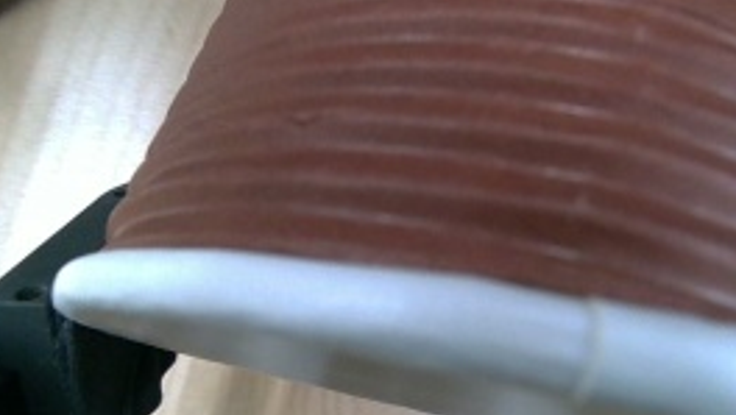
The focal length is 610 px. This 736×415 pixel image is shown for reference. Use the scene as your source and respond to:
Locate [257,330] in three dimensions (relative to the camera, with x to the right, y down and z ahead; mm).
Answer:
(-9, 10, 52)

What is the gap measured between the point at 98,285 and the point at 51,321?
16 mm

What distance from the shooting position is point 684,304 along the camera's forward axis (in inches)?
1.72

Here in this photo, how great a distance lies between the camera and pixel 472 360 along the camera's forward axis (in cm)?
4.5

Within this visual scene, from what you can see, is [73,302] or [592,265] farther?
[73,302]

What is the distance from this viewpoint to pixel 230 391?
151mm

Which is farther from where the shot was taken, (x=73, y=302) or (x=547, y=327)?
(x=73, y=302)

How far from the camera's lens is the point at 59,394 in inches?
2.99

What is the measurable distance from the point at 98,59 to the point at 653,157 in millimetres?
152

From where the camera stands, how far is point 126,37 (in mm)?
164

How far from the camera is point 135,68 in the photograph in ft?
0.532

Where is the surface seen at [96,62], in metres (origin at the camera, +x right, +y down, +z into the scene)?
(-0.071, -0.038, 0.161)

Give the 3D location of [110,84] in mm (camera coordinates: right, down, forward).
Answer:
(-67, -32, 160)

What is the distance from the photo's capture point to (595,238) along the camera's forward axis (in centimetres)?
4.5

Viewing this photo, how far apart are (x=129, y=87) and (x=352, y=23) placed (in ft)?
0.395

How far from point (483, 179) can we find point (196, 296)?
2.7 cm

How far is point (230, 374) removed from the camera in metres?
0.152

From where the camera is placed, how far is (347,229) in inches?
1.99
